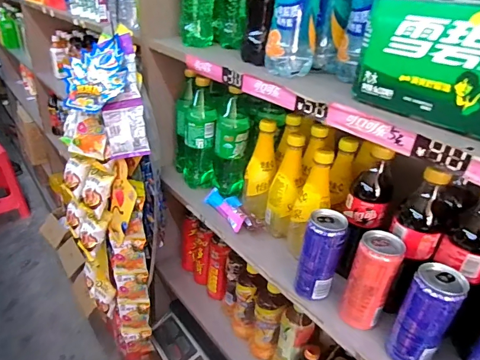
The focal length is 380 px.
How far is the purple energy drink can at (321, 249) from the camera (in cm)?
58.9
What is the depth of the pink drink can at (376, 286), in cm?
54.8
